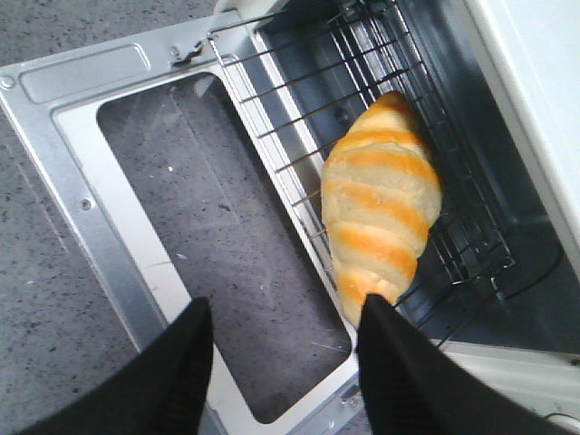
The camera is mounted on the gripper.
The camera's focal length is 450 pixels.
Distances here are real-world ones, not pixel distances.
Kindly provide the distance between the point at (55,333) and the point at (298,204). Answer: 6.8 inches
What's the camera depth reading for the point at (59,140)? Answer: 9.8 inches
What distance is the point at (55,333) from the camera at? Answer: 10.3 inches
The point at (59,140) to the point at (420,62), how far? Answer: 12.7 inches
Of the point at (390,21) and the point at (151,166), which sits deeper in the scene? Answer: the point at (390,21)
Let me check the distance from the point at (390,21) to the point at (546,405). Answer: 12.8 inches
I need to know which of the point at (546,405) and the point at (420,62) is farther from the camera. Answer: the point at (420,62)
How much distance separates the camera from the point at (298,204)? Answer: 12.6 inches
